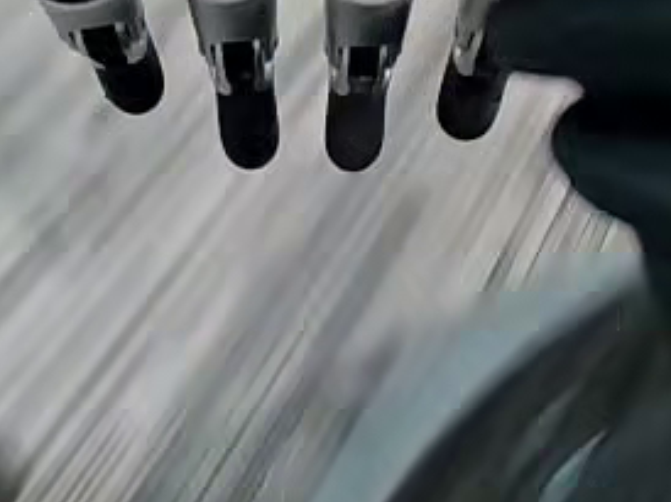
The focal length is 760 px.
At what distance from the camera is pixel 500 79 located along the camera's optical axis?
0.478ft

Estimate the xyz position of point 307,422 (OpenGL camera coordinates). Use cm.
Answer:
(-2.4, -14.6, -64.9)

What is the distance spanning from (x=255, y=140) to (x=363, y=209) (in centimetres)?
54.3

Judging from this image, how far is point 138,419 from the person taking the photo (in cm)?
60.1

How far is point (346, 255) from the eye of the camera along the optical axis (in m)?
0.709

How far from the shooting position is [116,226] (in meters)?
0.633

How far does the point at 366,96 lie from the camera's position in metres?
0.165

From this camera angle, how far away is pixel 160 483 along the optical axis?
59.3 cm

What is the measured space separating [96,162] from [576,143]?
59.9cm

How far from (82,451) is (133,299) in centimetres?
12.4

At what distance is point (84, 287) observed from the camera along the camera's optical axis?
2.016ft

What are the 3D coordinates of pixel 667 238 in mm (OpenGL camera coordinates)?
(37, 1, -86)

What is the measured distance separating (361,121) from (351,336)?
1.716ft

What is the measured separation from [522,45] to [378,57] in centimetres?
7.1

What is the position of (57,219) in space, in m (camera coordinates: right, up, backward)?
(-0.237, 0.027, -0.649)

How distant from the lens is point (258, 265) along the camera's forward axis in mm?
673

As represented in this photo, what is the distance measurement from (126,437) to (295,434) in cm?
13.9

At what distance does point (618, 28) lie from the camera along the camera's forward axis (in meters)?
0.077
